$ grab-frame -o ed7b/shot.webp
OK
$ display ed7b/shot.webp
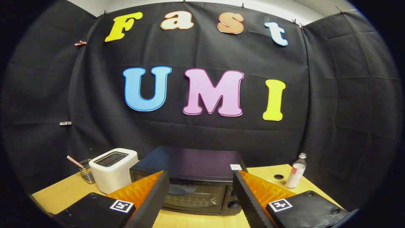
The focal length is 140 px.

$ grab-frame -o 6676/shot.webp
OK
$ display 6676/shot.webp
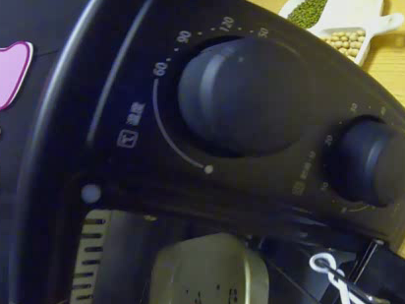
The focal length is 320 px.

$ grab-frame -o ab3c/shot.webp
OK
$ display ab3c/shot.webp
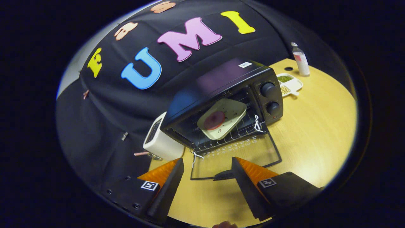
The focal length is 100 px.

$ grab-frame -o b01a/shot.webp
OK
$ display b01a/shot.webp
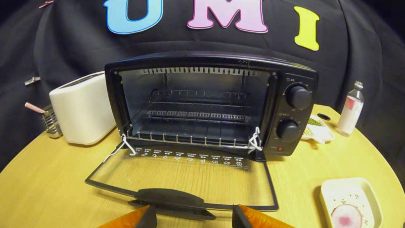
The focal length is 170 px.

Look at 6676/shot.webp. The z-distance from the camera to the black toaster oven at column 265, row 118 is 82 millimetres.
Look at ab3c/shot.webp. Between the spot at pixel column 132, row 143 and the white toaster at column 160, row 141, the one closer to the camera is the white toaster at column 160, row 141.
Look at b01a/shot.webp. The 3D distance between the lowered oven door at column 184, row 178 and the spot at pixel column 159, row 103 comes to 229 millimetres.
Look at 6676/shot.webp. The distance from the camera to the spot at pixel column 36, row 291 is 73 millimetres.
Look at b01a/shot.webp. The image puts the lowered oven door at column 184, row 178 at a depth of 238 millimetres.
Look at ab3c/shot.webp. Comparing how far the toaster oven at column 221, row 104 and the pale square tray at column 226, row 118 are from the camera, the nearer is the pale square tray.
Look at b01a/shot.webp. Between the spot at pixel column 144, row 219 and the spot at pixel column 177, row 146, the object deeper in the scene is the spot at pixel column 177, row 146.
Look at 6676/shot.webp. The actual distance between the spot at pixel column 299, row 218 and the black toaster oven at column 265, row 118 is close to 49 millimetres.
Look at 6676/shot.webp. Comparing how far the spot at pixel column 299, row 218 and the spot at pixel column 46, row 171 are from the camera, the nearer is the spot at pixel column 46, row 171.
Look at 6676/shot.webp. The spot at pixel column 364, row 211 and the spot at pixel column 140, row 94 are 103 millimetres apart.
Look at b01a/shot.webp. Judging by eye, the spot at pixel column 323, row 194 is 181 millimetres from the camera.
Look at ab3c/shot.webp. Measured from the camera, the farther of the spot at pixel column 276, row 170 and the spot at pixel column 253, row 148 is the spot at pixel column 253, row 148.
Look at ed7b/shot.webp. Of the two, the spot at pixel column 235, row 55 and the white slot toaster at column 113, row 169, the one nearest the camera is the white slot toaster at column 113, row 169.
